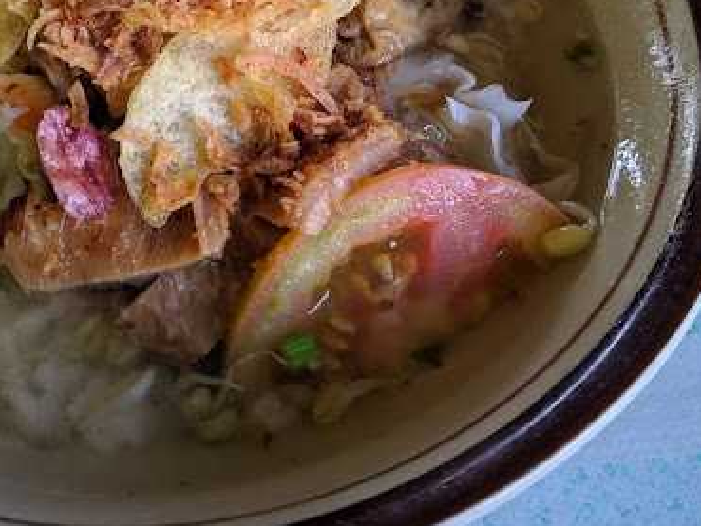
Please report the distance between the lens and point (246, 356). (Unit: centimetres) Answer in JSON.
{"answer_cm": 35}
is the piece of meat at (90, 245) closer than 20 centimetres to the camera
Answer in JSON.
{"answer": false}
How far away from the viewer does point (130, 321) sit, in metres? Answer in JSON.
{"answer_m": 0.35}
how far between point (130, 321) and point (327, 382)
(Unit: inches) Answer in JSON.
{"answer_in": 2}
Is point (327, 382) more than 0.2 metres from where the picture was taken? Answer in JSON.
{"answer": true}
